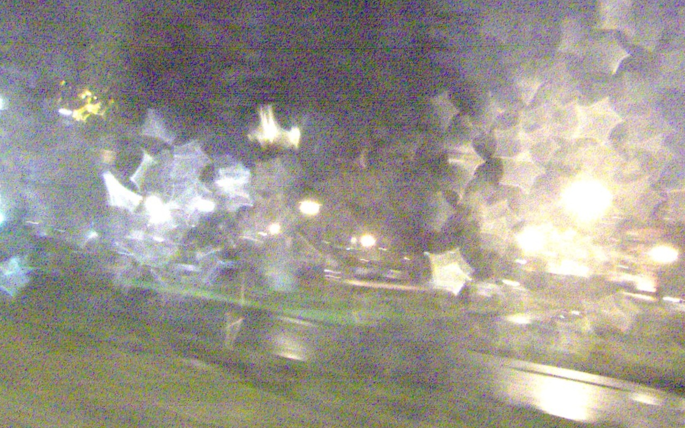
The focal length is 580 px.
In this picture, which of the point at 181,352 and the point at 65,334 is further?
the point at 181,352

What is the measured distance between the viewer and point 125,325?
8.79m

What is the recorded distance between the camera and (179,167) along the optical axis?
2274 cm

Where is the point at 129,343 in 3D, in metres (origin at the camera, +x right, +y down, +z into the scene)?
(-2.78, 1.62, 7.31)

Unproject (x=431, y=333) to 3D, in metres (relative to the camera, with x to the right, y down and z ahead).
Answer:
(1.97, 2.55, 12.94)

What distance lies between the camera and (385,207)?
23647mm

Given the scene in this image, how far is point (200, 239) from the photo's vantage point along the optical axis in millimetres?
25566

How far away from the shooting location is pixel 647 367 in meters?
11.6

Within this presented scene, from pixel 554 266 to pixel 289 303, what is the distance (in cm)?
5284

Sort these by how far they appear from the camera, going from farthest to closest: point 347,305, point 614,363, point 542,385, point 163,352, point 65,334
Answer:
point 347,305, point 614,363, point 542,385, point 163,352, point 65,334

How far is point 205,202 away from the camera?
25.9m

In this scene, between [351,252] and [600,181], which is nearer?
[351,252]

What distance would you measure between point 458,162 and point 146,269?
13.6m

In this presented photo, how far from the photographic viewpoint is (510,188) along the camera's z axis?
6858 cm

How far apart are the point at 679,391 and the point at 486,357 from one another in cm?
302

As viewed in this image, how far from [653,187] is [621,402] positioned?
108ft

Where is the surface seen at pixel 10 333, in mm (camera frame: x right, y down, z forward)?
(-3945, 1346, 6594)

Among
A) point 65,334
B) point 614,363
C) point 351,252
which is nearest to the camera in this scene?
point 65,334

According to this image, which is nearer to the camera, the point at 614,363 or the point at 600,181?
the point at 614,363

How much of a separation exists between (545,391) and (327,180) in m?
18.5

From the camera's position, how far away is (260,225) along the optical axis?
85.8 ft

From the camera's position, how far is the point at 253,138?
69.4ft

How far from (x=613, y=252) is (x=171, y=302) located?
66.3 metres
